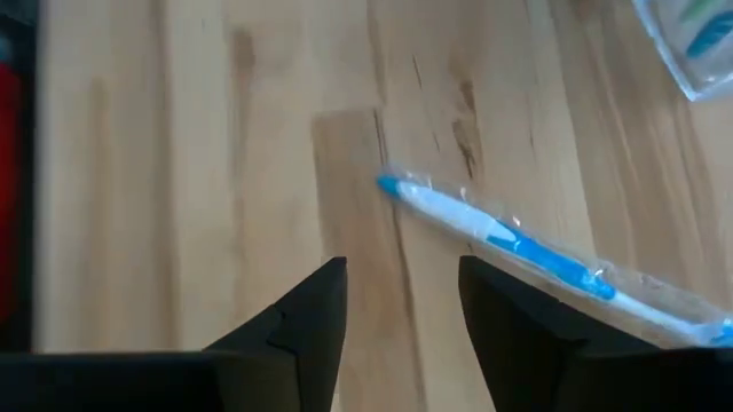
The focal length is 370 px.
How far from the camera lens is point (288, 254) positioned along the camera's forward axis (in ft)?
0.647

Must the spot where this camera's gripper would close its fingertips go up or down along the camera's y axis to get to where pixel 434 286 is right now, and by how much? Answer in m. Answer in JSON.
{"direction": "down", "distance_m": 0.021}

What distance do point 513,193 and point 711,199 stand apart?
3.31 inches

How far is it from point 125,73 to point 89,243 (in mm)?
108

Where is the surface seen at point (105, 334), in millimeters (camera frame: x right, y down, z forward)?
(-156, 75, 213)

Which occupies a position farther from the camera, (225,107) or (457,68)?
(225,107)

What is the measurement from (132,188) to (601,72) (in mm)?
265

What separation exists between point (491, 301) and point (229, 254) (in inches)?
6.33

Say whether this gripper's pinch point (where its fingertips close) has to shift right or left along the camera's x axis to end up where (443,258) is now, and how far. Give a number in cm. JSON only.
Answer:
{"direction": "right", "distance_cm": 2.4}

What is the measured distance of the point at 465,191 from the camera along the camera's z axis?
7.22 inches

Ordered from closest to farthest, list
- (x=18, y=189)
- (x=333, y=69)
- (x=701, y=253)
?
(x=701, y=253)
(x=333, y=69)
(x=18, y=189)

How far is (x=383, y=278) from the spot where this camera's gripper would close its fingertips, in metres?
0.079

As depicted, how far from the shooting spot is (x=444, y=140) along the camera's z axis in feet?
0.619

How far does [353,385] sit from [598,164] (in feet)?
0.521

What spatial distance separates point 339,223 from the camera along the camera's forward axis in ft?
0.636

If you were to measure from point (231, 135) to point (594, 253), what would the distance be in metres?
0.198

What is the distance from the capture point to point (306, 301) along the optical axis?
0.076 metres

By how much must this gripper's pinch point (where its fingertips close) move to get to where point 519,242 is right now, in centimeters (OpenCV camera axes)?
(5.6, -0.2, 6.1)

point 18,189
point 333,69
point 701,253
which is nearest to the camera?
point 701,253

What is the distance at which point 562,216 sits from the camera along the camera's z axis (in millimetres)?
174

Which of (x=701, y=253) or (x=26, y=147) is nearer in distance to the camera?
(x=701, y=253)

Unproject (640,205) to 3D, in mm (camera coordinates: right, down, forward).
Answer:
(122, 0, 168)

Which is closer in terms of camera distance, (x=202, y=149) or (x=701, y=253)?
(x=701, y=253)

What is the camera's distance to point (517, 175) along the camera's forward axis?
0.590 ft

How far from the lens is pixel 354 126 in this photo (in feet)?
0.652

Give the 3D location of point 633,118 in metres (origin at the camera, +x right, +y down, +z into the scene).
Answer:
(0.123, -0.041, 0.173)

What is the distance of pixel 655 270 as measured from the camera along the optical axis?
0.163m
